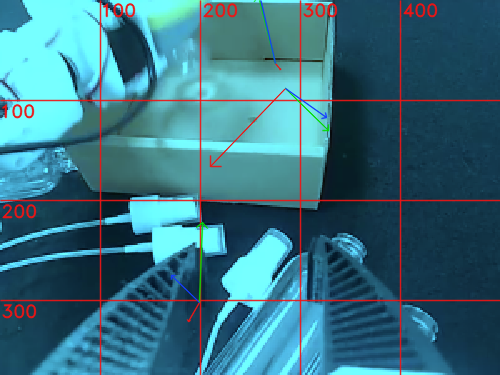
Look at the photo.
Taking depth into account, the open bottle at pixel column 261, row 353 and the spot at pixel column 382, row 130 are 174 mm apart.
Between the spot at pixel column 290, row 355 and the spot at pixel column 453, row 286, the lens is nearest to the spot at pixel column 290, row 355.
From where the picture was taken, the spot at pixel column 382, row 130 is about 304 mm away.
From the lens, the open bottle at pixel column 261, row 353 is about 208 mm away.
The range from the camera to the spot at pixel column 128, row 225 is 274 mm.
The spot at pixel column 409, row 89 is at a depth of 324 mm.
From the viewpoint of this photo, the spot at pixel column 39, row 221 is 277 mm away.
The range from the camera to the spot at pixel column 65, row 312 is 242 mm.
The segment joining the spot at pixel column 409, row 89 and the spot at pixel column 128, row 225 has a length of 221 mm.
